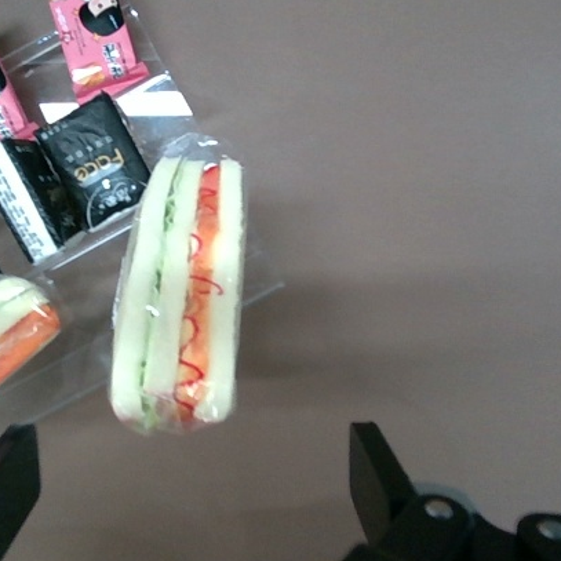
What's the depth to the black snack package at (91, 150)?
around 0.331 m
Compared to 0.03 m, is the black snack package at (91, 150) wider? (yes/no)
yes
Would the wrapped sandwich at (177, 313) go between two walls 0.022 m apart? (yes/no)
no
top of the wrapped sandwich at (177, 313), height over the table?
around 0.256 m
